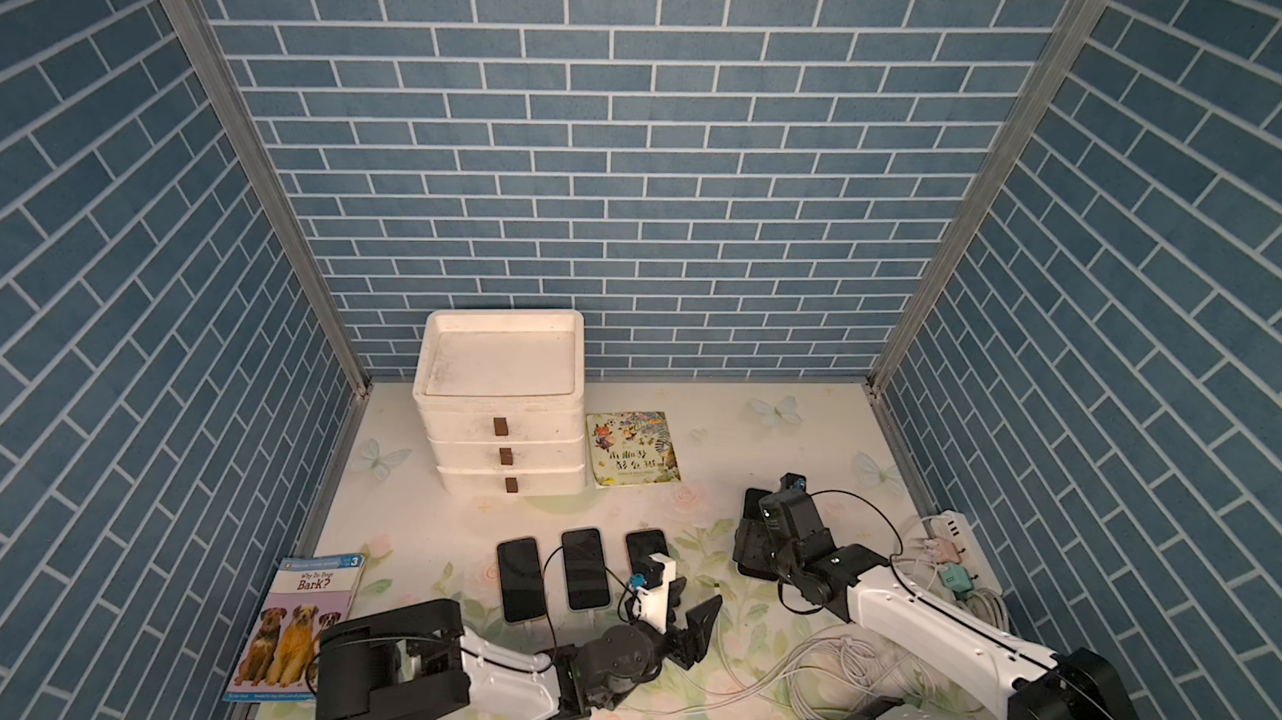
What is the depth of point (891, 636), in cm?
55.9
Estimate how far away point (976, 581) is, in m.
0.919
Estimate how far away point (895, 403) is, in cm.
122.6
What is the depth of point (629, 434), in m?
1.129
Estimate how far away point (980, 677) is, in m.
0.468
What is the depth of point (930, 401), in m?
1.093
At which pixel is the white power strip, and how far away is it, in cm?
(954, 527), 97.8 cm
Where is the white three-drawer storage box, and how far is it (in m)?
(499, 396), 0.864 m
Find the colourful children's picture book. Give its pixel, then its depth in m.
(630, 449), 1.107 m
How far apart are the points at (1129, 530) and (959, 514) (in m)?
0.325
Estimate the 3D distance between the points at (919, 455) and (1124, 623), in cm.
49.0
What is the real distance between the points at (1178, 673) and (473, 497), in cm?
99.9
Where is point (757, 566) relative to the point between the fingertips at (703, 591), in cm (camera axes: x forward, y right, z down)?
3.4, 8.6, -2.6
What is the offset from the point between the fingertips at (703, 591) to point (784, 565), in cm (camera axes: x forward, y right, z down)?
-5.3, 9.6, -5.1
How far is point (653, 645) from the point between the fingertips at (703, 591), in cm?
12.3
